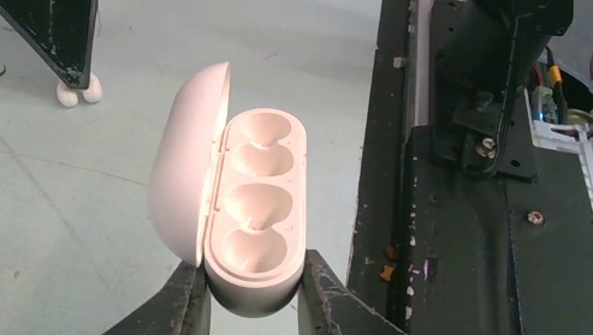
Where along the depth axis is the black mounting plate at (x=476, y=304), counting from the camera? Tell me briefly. Somewhere near 282mm.
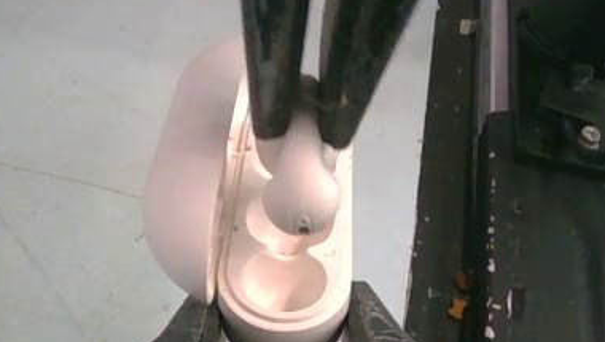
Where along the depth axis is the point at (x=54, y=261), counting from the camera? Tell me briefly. Somewhere near 275mm.
